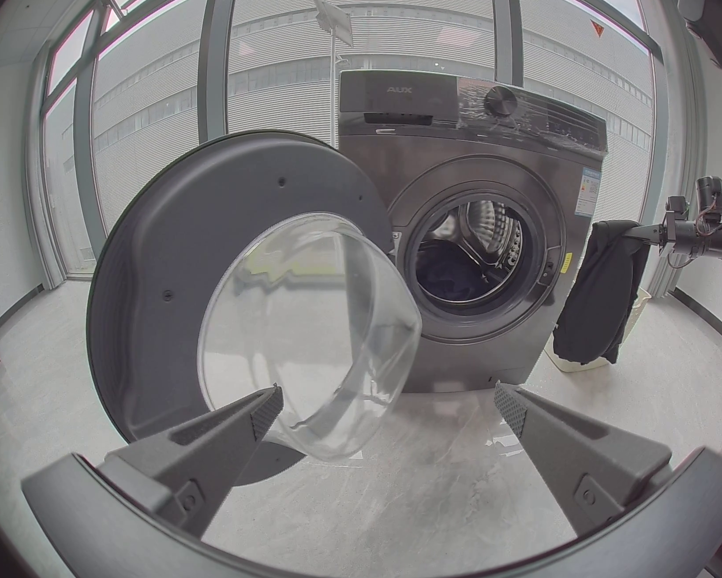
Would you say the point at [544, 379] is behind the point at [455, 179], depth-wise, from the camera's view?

yes

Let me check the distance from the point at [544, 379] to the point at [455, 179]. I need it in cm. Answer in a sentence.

The Euclidean distance from the point at [544, 379] to the point at [455, 179] measures 79.0 cm.

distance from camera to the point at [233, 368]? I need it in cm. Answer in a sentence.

Seen from the camera, the point at [233, 368] lies at a depth of 18.8 cm.

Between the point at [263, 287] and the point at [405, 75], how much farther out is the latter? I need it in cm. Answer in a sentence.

Behind the point at [263, 287], at a greater camera distance, sits the point at [405, 75], by 9.3 cm.

